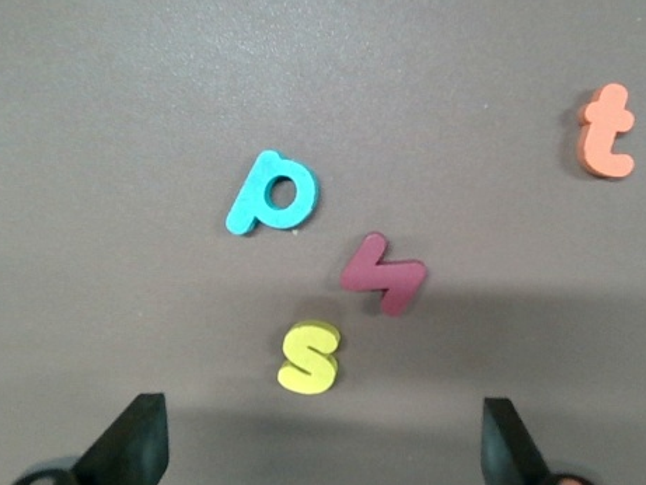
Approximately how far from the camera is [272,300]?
0.200 meters

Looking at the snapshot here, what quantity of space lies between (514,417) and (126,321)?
0.141 metres

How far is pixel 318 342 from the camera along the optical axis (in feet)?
0.628

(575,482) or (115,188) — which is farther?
(115,188)

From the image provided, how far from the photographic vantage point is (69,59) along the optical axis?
197 millimetres

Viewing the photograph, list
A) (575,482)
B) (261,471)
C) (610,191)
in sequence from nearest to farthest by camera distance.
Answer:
(575,482), (610,191), (261,471)

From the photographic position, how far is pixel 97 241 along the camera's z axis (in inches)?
8.02

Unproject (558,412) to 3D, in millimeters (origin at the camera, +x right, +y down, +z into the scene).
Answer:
(85, 62, 193)

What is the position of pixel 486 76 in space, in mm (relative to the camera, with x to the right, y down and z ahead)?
(57, -58, 183)

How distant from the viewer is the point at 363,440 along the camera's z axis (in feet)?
0.663

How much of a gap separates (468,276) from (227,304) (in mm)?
87

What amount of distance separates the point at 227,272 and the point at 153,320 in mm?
33

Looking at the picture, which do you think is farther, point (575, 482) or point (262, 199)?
point (262, 199)

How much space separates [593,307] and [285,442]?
4.81 inches

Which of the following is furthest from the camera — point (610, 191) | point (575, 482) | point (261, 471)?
point (261, 471)

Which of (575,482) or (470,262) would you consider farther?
(470,262)

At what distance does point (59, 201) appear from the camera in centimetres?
20.3

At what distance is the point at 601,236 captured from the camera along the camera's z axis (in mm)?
184

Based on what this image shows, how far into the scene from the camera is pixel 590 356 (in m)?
0.190

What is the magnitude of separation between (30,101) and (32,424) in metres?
0.119

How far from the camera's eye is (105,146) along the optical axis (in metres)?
0.199

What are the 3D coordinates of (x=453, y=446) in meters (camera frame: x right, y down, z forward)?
(0.048, 0.074, 0.199)

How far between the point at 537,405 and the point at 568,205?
73mm
